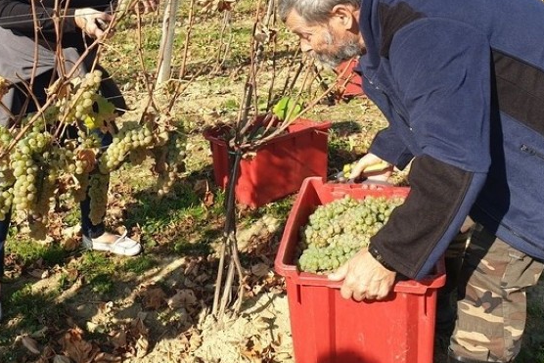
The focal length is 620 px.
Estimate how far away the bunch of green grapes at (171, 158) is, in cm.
219.7
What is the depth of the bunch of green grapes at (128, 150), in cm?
206.1
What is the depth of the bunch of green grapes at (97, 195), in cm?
219.9
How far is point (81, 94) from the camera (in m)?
1.863
